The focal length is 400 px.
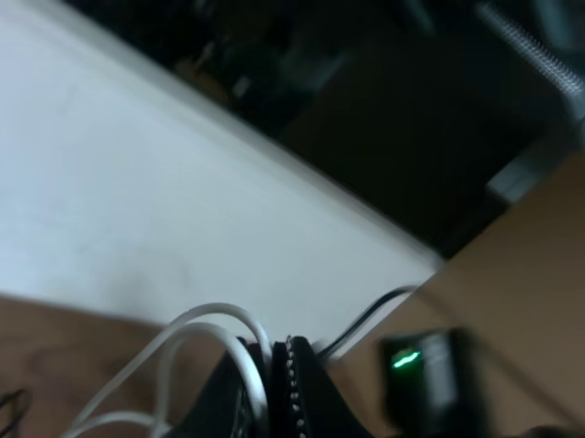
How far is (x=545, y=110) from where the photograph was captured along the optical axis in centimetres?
94.8

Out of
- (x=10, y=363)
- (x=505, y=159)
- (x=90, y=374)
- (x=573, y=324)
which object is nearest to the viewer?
(x=10, y=363)

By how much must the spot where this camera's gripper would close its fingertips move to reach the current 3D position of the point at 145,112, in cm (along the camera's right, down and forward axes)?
(-16.8, -16.0, 36.5)

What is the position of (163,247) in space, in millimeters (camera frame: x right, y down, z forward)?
(-199, 44, 600)

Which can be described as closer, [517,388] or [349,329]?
[517,388]

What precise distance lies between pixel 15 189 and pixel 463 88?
86.3 cm

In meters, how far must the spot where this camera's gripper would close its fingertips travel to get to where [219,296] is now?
0.657

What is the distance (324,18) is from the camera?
2.326 ft

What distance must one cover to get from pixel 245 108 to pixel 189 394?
50.9cm

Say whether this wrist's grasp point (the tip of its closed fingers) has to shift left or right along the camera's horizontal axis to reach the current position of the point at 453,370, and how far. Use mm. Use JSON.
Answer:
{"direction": "right", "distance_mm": 111}

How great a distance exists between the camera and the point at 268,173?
595 mm

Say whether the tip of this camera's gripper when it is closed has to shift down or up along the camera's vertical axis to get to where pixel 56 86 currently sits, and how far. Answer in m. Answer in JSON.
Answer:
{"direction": "up", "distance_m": 0.174}

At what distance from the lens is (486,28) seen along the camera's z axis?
2.767ft

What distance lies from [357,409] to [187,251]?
0.631m

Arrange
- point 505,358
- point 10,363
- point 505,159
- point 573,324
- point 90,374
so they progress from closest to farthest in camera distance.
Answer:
1. point 10,363
2. point 90,374
3. point 573,324
4. point 505,358
5. point 505,159

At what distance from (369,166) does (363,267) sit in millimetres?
219

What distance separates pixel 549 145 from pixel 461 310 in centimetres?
43.6

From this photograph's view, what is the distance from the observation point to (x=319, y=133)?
0.800 m

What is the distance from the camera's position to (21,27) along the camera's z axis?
36.0 centimetres

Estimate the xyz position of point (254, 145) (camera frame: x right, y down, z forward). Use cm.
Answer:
(-5.6, -10.5, 56.4)

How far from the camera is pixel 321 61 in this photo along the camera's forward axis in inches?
29.93

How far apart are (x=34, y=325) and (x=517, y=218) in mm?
972

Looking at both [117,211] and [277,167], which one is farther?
[277,167]

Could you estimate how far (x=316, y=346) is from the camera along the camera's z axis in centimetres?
100.9

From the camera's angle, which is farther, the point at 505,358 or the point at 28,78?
the point at 505,358

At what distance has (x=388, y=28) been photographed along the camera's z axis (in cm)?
75.3

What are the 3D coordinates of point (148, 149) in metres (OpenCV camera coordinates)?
(-0.183, -0.088, 0.489)
